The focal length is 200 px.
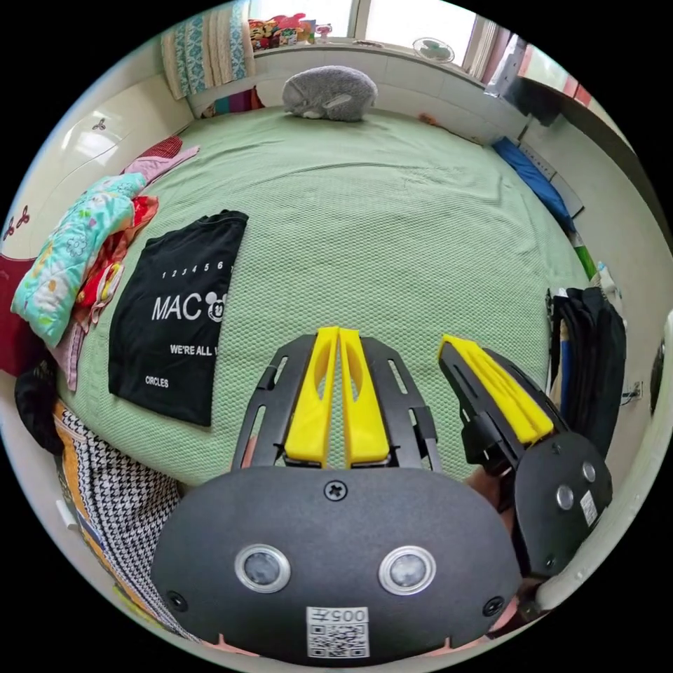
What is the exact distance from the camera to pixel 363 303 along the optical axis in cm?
30.7

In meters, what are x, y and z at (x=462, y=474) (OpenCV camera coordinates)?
(0.197, 0.215, 0.244)

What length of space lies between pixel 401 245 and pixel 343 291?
0.154 metres

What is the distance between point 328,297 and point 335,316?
35 mm

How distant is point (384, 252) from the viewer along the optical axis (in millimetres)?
333

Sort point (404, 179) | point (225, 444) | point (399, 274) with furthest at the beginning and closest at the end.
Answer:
point (404, 179) → point (399, 274) → point (225, 444)

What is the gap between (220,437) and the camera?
0.848ft

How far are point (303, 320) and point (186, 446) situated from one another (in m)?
0.302

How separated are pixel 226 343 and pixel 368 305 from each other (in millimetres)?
235

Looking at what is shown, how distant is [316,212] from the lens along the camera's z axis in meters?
0.350

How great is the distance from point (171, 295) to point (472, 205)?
733mm

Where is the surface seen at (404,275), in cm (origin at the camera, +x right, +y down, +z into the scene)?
(10.9, -11.7, 32.3)

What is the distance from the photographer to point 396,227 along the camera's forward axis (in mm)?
347

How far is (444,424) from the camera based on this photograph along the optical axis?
266 mm

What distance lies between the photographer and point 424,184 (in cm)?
40.1

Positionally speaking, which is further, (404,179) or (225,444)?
(404,179)

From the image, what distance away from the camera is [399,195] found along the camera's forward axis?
1.234 ft

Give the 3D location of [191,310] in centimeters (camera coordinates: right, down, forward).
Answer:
(-24.6, -5.2, 26.9)

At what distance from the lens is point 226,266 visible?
0.946 ft

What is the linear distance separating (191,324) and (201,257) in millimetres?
125

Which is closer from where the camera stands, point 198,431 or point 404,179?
point 198,431

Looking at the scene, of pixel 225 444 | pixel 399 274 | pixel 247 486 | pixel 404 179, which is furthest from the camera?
pixel 404 179

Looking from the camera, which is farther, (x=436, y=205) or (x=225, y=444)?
(x=436, y=205)
